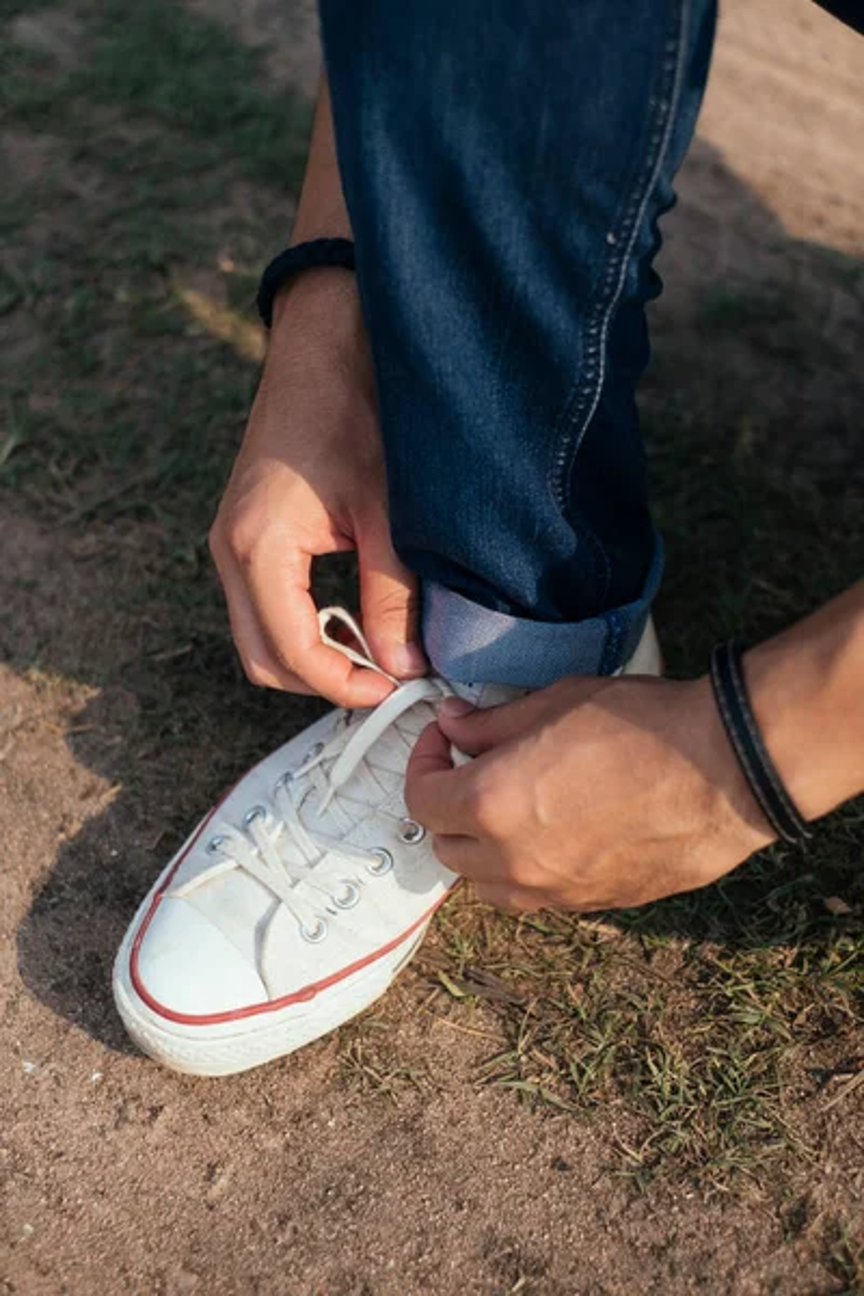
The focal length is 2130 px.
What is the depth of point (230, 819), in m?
0.887
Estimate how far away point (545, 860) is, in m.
0.748
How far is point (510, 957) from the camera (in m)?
0.892
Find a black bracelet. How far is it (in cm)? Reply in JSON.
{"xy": [752, 746], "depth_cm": 70.9}
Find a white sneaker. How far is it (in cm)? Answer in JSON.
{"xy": [292, 891], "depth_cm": 85.8}
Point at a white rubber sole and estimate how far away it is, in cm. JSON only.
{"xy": [290, 1018], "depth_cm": 83.9}
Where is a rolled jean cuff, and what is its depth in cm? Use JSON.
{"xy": [530, 640], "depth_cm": 82.9}
